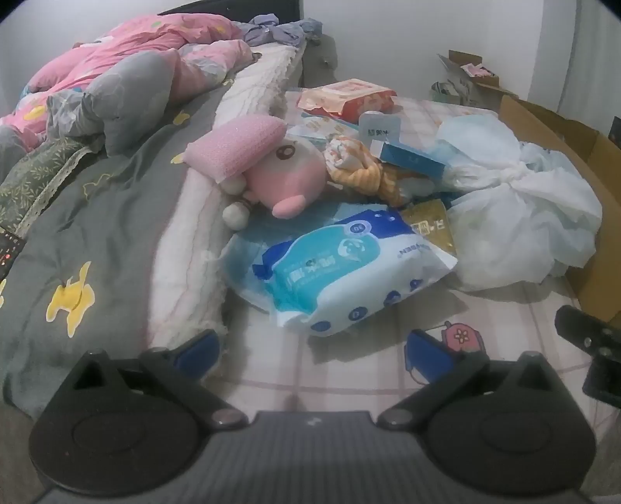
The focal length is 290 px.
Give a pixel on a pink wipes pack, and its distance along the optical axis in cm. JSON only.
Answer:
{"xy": [345, 97], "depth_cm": 45.3}

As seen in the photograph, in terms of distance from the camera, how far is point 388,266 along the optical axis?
18.9 centimetres

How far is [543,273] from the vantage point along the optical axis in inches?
8.46

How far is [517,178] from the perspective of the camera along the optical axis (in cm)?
21.7

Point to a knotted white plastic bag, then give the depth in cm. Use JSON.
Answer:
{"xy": [515, 217], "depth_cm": 21.1}

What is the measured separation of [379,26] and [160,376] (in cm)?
206.8

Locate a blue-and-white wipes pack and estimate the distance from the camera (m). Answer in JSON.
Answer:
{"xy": [349, 271], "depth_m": 0.192}

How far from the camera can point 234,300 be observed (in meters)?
0.247

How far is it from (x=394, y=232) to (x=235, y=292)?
5.69 inches

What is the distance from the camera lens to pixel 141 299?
0.180 m

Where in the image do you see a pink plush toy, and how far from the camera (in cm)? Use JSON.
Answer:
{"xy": [287, 170], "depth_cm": 27.0}

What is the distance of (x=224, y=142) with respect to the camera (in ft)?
0.839

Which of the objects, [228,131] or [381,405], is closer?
[381,405]

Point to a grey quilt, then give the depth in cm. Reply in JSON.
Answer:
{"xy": [96, 217], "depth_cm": 27.0}

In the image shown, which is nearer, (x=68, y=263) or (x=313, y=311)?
(x=313, y=311)

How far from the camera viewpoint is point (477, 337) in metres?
0.219

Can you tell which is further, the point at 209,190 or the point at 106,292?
the point at 209,190

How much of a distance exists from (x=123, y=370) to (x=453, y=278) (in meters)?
0.260

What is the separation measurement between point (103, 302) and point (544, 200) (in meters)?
0.379

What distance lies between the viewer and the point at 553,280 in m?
0.249

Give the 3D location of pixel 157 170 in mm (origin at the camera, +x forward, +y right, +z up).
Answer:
(319, -202, 122)

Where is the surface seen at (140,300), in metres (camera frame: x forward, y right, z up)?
(0.179, -0.124, -0.024)

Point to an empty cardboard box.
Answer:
[575, 162]
